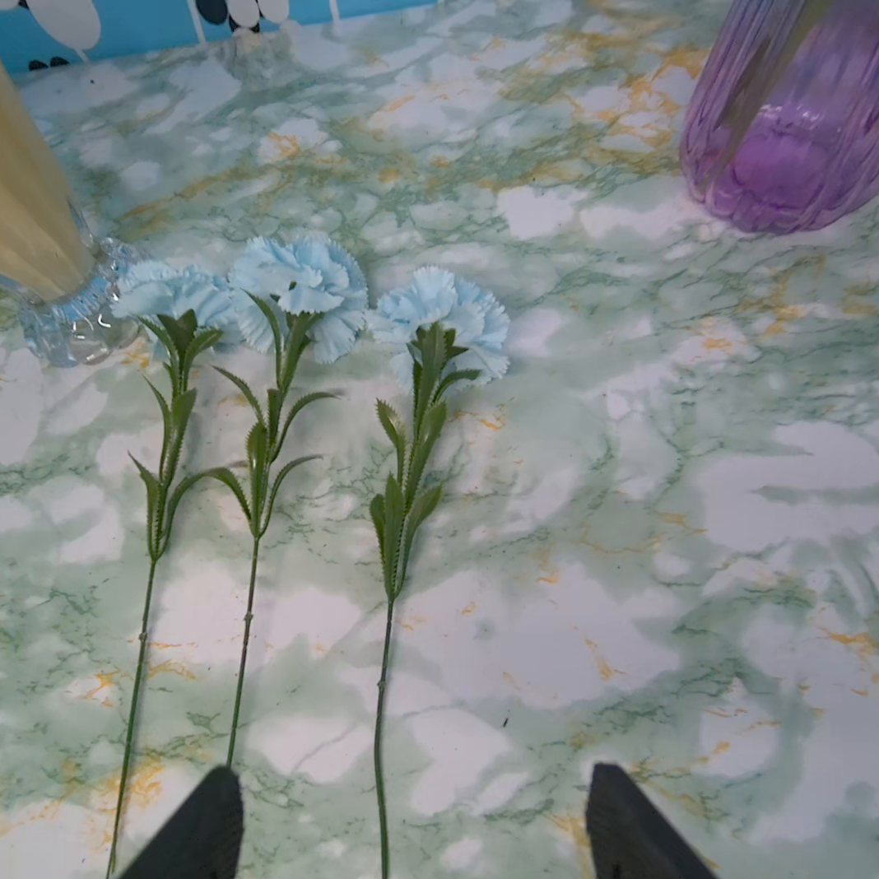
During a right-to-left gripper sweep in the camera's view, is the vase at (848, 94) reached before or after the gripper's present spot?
before
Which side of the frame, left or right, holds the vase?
right
